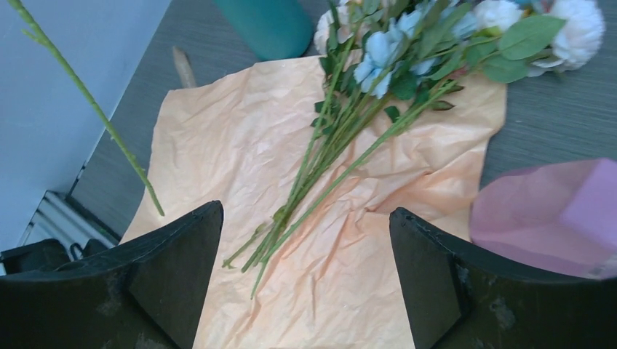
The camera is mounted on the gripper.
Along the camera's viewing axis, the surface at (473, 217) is 27.6 cm out.
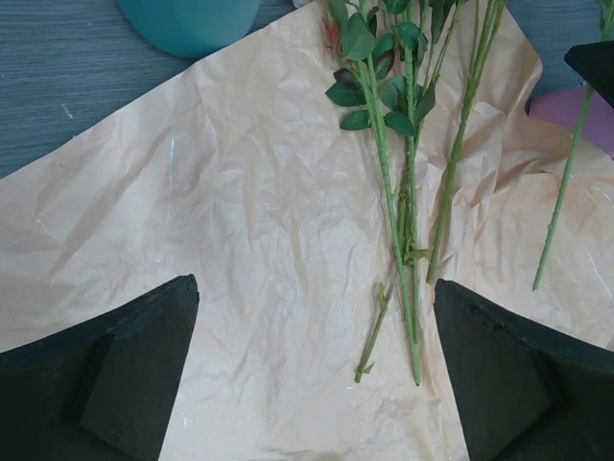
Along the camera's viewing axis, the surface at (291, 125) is 33.8 cm out.
